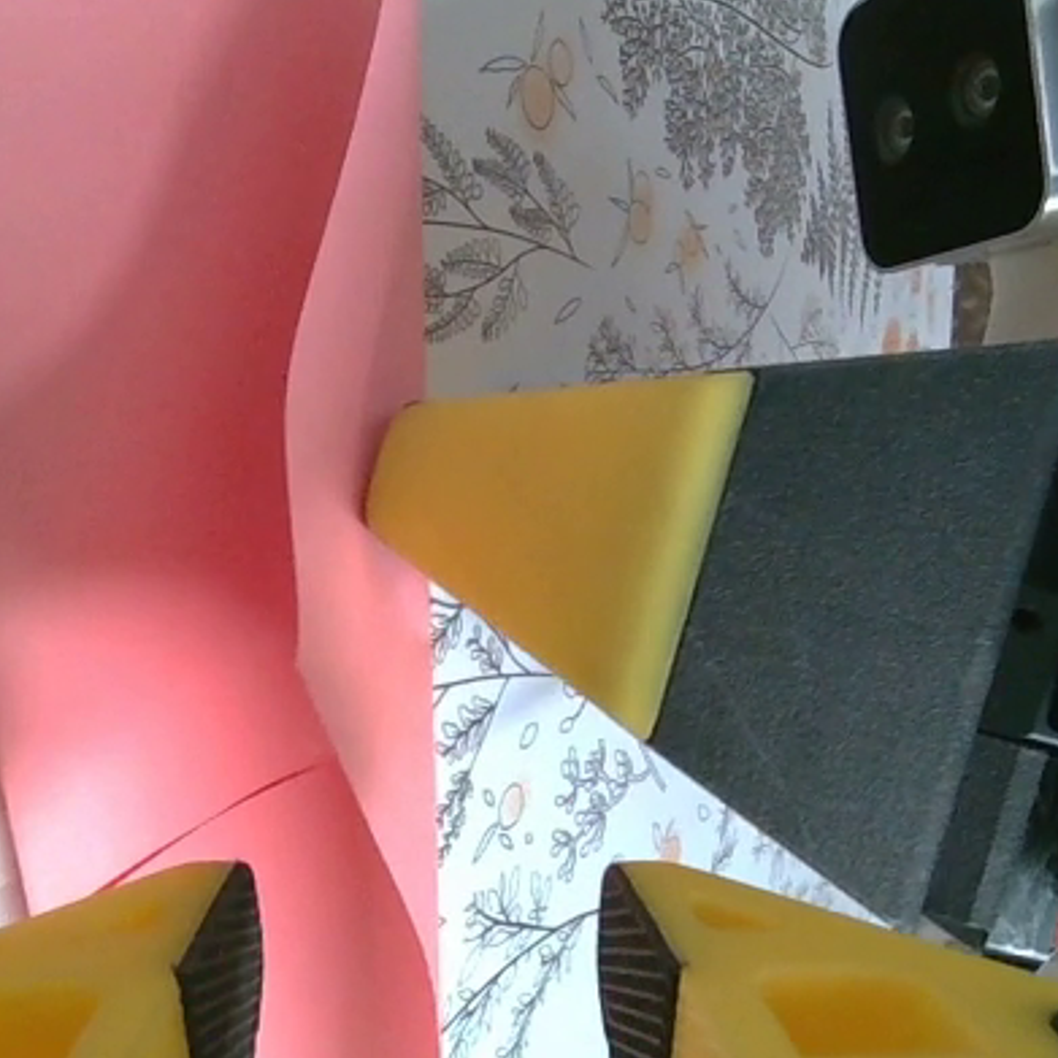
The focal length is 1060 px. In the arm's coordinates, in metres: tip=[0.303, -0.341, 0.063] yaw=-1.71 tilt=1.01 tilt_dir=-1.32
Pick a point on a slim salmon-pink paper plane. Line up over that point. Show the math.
Slim salmon-pink paper plane: at (139, 142)
Going straight down, the gripper lands at: (97, 804)
Offset right in the picture ~ 0.010 m
Offset up in the picture ~ 0.074 m
Picture right, in the arm's axes = (cos(yaw), sin(yaw)) = (cos(-1.71), sin(-1.71)) = (-0.139, -0.990)
Picture up, in the arm's axes = (-sin(yaw), cos(yaw)) = (0.990, -0.139)
Move = offset right * picture right + offset up * picture up = 0.010 * (-0.139, -0.990) + 0.074 * (0.990, -0.139) = (0.072, -0.020) m
Goal = tip + move = (0.303, -0.341) + (0.072, -0.020) = (0.375, -0.361) m
Length of the move = sqrt(0.072**2 + (-0.020)**2) = 0.075 m
Already lined up (within 0.02 m)? 0.075 >= 0.02, so no
